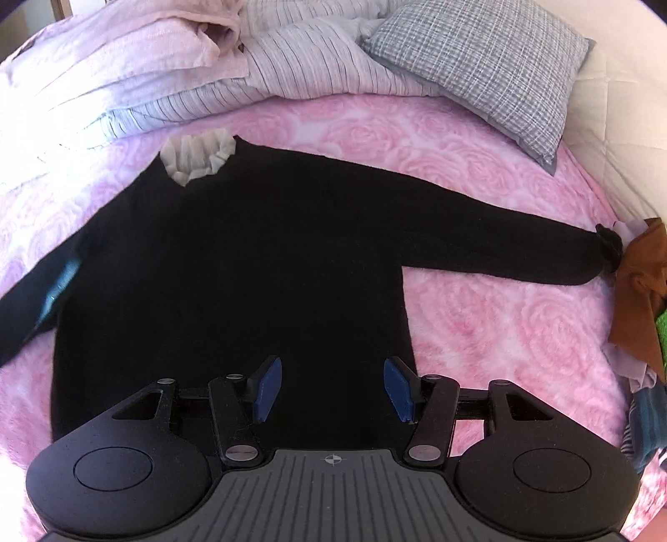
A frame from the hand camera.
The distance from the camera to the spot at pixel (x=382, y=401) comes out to 0.24 m.
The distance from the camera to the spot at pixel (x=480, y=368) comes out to 0.26 m.
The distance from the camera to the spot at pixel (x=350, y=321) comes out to 0.27 m.
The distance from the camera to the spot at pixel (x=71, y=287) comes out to 0.27 m.
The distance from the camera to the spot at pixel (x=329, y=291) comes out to 0.28 m.
